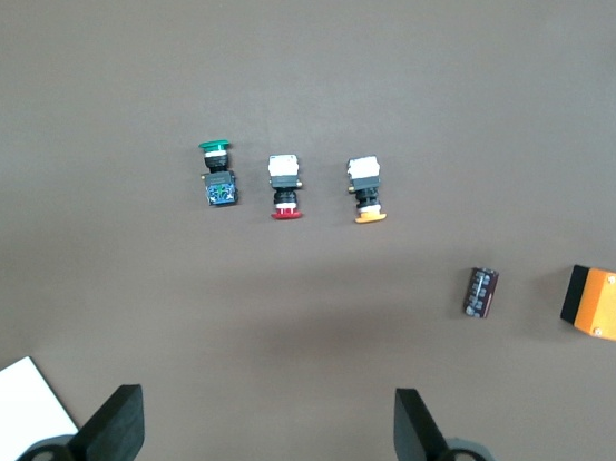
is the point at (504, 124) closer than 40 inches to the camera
Yes.

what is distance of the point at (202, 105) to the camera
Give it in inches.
~21.7 inches.

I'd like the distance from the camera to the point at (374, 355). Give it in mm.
~585 millimetres.

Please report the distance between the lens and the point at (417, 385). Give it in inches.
~23.2 inches.

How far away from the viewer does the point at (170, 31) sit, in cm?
~54.1 centimetres.

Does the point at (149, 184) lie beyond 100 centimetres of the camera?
No.

